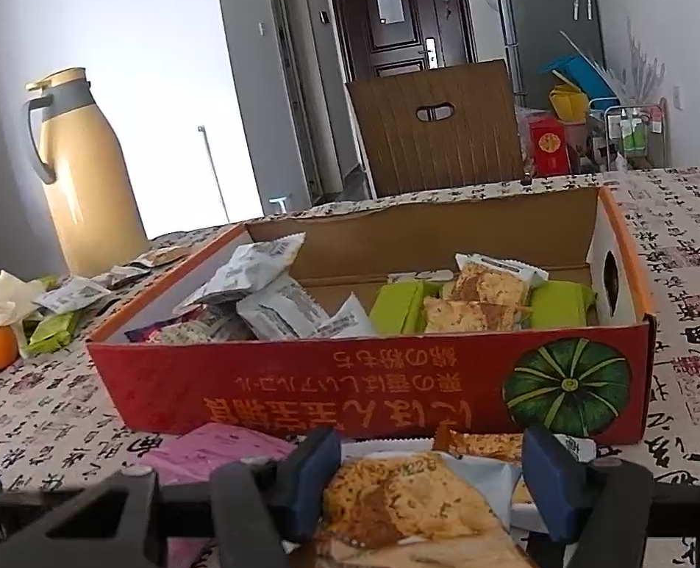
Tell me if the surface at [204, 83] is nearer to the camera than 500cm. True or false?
true
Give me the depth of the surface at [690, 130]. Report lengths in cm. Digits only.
155
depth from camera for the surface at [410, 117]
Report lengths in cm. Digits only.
126
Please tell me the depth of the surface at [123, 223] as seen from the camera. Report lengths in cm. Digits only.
77
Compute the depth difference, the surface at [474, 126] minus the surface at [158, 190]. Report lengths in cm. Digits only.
-182
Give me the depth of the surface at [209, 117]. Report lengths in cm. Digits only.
284
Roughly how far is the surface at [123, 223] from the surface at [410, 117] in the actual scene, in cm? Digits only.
75
